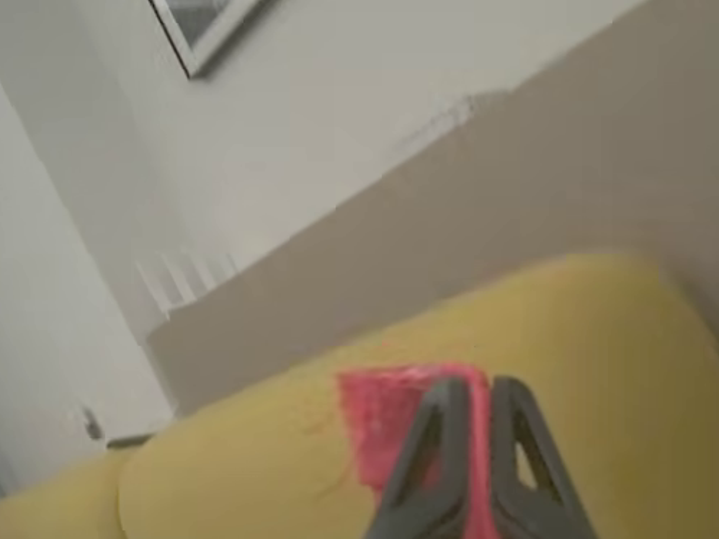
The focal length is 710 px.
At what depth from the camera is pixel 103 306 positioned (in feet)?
5.982

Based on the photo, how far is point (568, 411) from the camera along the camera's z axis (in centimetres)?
60.8

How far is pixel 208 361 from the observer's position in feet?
5.300

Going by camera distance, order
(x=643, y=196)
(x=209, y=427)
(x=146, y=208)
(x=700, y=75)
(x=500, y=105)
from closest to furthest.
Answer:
1. (x=700, y=75)
2. (x=643, y=196)
3. (x=500, y=105)
4. (x=209, y=427)
5. (x=146, y=208)

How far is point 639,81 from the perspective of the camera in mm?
781

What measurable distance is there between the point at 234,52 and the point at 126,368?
81.5cm

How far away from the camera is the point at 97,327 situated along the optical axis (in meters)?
1.890

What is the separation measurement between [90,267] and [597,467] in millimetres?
1483

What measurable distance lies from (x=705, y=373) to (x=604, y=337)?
169mm

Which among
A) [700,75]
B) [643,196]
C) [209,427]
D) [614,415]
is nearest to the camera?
[614,415]

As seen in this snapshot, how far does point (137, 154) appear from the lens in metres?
1.939

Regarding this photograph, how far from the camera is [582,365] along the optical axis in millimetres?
622

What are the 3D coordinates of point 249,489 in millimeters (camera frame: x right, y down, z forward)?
(-153, 314, 1015)

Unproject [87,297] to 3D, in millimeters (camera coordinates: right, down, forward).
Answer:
(-662, 76, 1871)

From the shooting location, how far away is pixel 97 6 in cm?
194.7

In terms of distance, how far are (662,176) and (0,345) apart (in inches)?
87.43

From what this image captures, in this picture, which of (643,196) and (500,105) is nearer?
(643,196)

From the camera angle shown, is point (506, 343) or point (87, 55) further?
point (87, 55)

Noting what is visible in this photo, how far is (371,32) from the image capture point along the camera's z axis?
136.5 centimetres

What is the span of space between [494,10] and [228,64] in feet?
2.307

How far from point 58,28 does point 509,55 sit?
49.96 inches

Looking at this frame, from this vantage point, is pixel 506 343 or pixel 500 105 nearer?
pixel 506 343

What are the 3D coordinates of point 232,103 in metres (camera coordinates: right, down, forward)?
(-0.275, -0.371, 1.699)
